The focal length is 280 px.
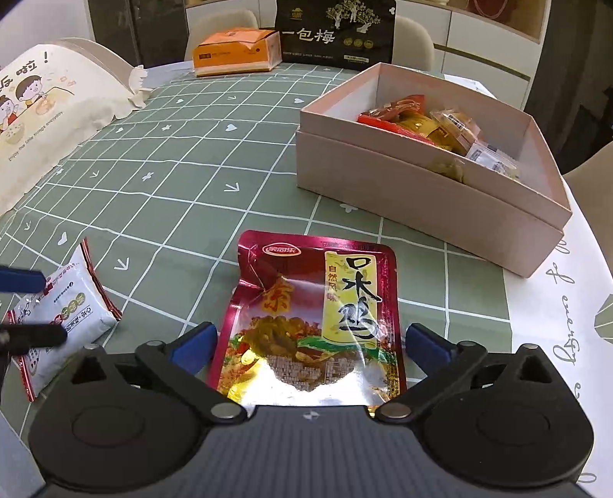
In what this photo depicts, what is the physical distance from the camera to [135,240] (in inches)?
7.83

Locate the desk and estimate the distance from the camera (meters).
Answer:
[191,183], 0.241 meters

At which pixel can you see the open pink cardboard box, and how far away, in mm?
[423, 198], 178 mm

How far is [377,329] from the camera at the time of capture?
0.13 meters

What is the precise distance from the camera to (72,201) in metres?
0.24

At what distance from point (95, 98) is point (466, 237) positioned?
54.7 centimetres

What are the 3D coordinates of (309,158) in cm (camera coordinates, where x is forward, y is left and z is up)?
(20.1, -0.2, 6.5)

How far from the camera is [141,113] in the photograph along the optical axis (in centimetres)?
37.2

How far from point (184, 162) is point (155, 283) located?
14.3cm

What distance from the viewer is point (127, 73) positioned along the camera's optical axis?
0.52 meters

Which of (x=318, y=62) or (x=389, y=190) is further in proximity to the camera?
(x=318, y=62)

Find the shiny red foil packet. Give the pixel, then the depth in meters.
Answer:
(318, 318), 0.125 meters

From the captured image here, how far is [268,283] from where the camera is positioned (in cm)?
13.4

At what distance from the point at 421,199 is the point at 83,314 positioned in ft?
0.77

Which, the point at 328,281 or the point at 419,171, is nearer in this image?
the point at 328,281

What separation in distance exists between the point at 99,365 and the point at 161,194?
20.0 centimetres

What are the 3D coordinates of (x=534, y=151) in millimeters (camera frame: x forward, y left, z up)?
(210, -228, 100)

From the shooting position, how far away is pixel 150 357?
7.7 cm

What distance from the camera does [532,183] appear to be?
0.20 m

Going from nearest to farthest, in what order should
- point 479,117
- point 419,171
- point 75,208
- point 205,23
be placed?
point 419,171, point 75,208, point 479,117, point 205,23
